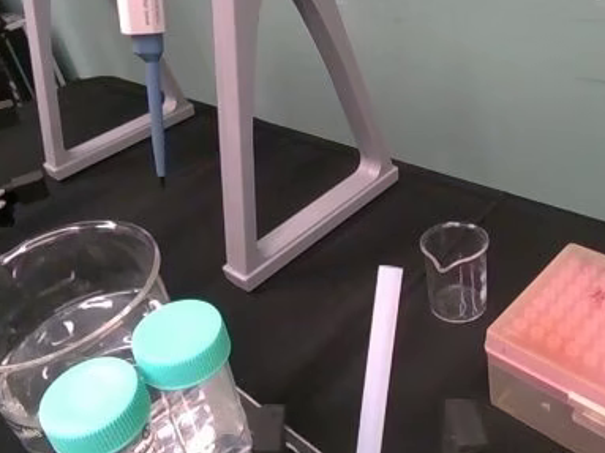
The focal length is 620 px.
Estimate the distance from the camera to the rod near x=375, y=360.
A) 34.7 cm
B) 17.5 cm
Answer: B
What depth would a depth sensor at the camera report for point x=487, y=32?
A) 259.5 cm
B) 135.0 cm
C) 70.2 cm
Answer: C
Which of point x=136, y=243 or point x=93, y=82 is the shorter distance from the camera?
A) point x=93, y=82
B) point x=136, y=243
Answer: B
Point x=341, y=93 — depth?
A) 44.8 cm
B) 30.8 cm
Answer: A
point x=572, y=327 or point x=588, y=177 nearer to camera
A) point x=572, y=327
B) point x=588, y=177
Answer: A
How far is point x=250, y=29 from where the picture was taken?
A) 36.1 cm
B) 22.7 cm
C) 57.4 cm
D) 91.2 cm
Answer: A
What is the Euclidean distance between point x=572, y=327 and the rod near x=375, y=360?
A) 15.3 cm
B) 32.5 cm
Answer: A
